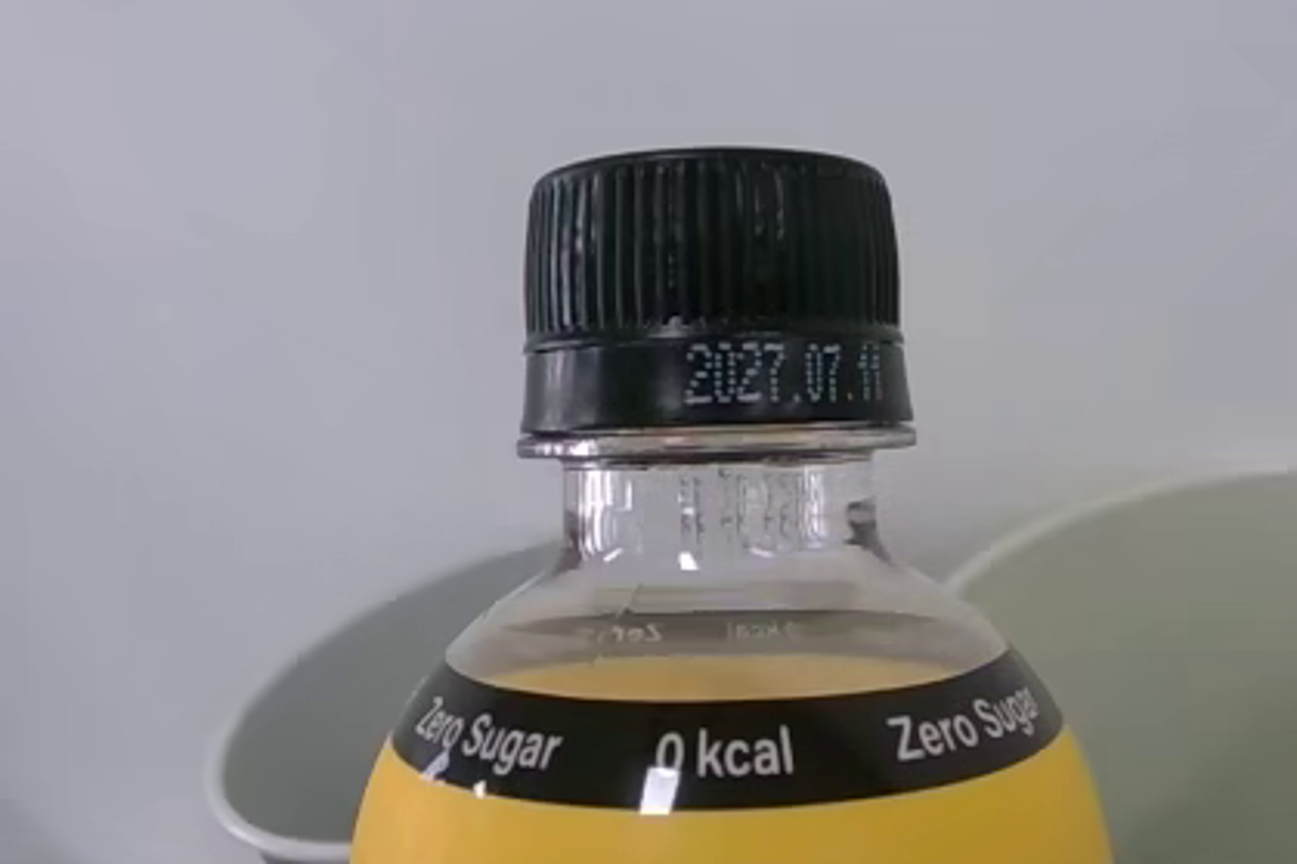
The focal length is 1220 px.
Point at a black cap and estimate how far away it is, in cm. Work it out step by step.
Pixel: (636, 292)
Edges: (529, 298), (897, 285)
Size in the image = sqrt((897 - 529)^2 + (298 - 285)^2) = 368 px
Physical size ≈ 3.2 cm
Depth = focal length * physical size / size in the image = 1220 * 3.2 / 368 = 10.6 cm
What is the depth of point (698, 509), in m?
0.102
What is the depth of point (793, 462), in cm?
10.2
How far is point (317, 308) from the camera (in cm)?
45.2
